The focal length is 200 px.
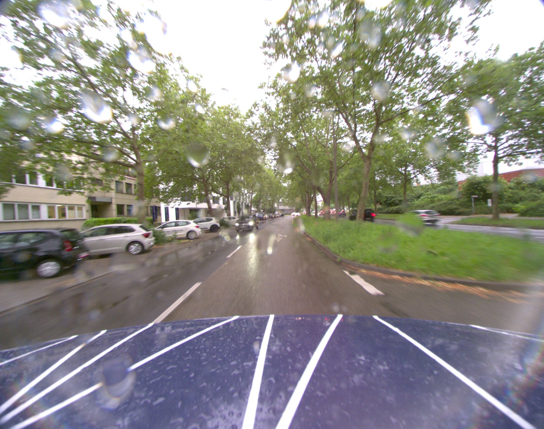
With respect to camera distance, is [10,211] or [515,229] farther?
[10,211]

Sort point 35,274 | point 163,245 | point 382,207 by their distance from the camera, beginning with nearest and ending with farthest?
1. point 35,274
2. point 163,245
3. point 382,207

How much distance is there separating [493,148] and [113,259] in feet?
90.9

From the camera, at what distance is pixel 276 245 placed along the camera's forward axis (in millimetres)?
10365

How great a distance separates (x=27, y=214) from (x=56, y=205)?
2.12m

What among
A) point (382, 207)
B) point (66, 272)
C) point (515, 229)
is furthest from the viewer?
point (382, 207)

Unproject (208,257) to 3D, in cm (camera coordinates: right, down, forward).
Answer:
(-260, 177, 822)

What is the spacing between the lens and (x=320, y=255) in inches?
313

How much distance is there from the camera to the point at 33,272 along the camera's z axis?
5828 mm

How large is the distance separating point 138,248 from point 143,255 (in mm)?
815

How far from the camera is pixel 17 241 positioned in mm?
5686

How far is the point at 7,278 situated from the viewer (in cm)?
549

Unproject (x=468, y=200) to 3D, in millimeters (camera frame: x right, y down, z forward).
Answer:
(27246, -1934, 27788)

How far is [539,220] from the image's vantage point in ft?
50.2

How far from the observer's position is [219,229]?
20.1 metres

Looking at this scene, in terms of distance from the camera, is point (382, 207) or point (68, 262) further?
point (382, 207)

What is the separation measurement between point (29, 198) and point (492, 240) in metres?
28.9

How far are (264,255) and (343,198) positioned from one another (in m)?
69.0

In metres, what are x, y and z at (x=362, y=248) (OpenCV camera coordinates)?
(3.05, 1.17, 6.81)

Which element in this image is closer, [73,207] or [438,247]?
[438,247]

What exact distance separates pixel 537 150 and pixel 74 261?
91.4 feet

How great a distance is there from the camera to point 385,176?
34.1m

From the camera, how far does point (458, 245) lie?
6.25 meters
